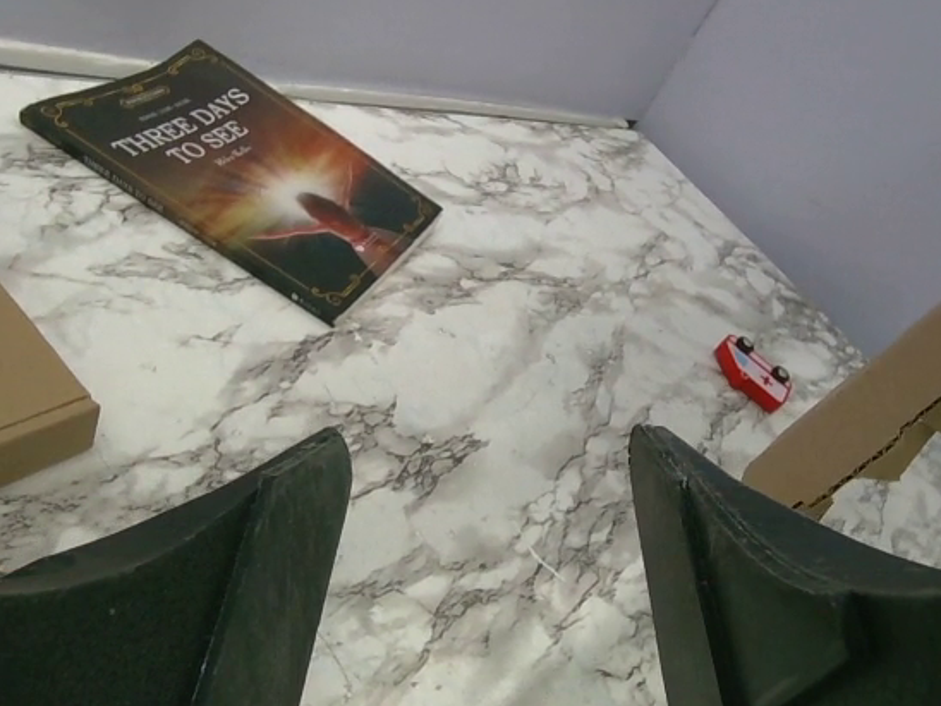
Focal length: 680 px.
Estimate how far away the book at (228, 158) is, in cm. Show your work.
Actual span ≈ 20.8 cm
Edge pixels: (112, 83), (392, 266)
Span in the image = √((392 − 112)² + (266 − 83)²) = 334 px
Depth = focal length × actual span ÷ span in the image = 680 × 20.8 ÷ 334 = 42.3 cm
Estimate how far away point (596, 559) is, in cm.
36.8
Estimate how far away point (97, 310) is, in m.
0.318
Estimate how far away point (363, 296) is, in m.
0.415
